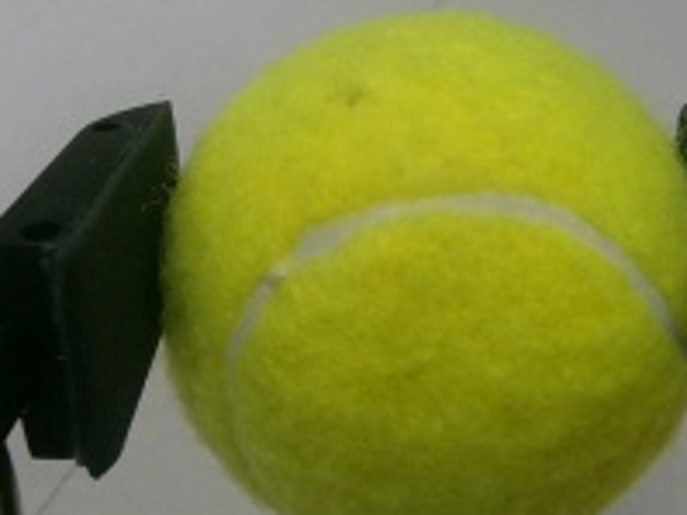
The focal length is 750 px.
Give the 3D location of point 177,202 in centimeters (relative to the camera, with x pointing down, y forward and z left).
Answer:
(-0.7, 10.0, 2.2)

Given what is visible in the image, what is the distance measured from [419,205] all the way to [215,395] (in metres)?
0.034

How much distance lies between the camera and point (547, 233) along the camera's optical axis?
74mm

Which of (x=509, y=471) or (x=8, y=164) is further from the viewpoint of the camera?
(x=8, y=164)

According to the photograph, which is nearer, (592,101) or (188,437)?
(592,101)

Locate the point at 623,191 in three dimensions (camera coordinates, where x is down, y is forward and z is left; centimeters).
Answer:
(-0.7, 8.0, -3.1)

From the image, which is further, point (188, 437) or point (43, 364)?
point (188, 437)

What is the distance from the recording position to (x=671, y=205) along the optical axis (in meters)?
0.085

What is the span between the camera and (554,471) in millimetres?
81

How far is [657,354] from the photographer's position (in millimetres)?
80

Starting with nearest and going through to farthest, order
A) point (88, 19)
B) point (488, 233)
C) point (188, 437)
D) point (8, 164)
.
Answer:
point (488, 233) < point (188, 437) < point (8, 164) < point (88, 19)

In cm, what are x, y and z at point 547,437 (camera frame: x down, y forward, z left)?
(1.9, 7.8, -2.1)

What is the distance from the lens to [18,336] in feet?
0.257

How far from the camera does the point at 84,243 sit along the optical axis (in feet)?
0.255

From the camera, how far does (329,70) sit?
3.41 inches

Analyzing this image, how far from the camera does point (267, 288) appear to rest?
8.0 centimetres

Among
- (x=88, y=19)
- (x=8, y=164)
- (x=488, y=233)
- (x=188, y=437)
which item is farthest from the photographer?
(x=88, y=19)

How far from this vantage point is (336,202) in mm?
78

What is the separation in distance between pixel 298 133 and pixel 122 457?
0.113 meters

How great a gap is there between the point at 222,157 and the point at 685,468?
0.430ft

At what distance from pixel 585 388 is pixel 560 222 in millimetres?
17

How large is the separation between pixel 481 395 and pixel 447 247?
1.6 centimetres
